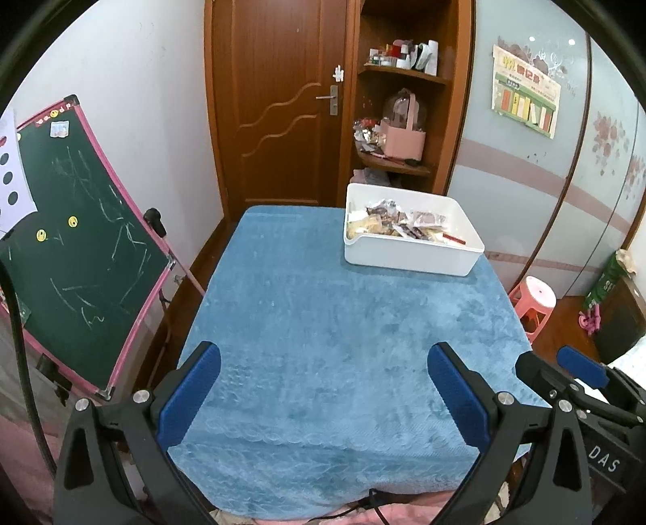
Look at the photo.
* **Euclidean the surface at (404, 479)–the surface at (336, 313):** 29.6 centimetres
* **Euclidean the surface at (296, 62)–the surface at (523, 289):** 179.8 centimetres
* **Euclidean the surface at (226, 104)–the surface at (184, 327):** 135.7 centimetres
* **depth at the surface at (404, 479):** 22.0 centimetres
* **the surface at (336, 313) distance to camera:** 43.2 centimetres
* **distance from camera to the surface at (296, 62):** 103.6 centimetres
